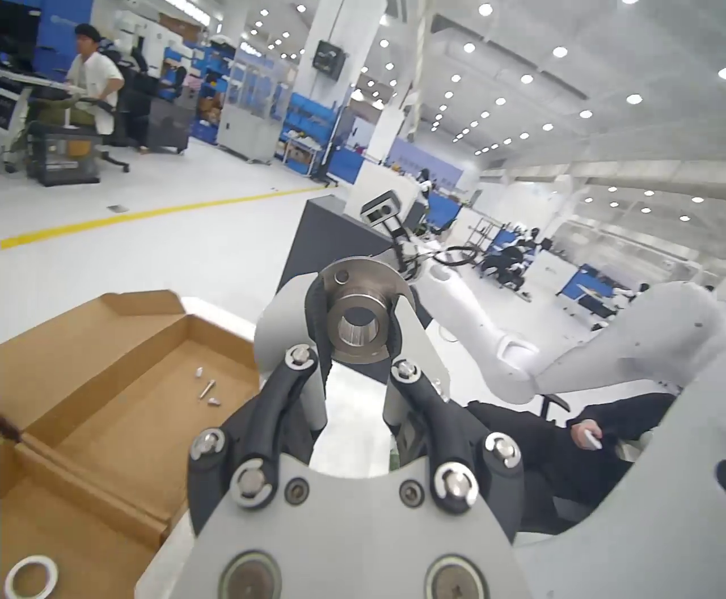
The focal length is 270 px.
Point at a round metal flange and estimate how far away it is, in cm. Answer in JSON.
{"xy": [361, 283], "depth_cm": 13.7}
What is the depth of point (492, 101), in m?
6.294
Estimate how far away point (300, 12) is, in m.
4.926
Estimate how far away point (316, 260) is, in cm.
119.5
